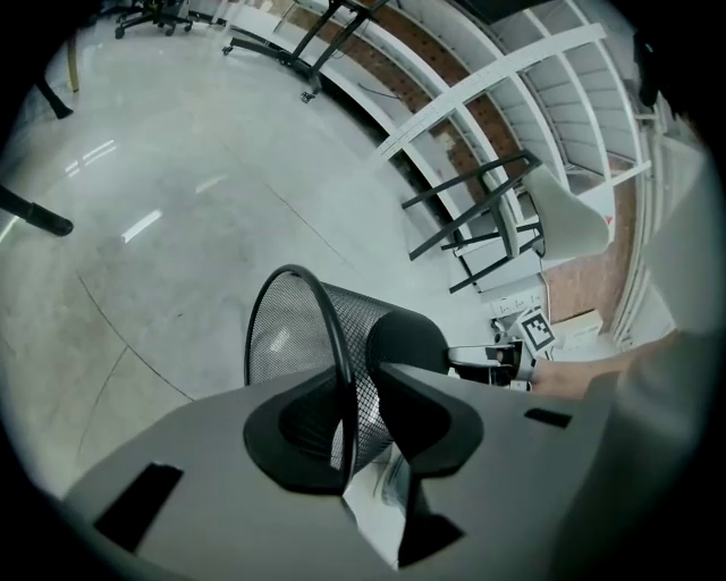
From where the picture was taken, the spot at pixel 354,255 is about 46.3 cm away.
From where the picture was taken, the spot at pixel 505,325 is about 181.7 cm away.
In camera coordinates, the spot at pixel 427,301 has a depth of 67.6 cm.
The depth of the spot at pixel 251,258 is 27.3 cm.
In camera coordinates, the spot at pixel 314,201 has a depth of 42.8 cm.
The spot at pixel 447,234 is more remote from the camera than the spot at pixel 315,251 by 21.7 cm.
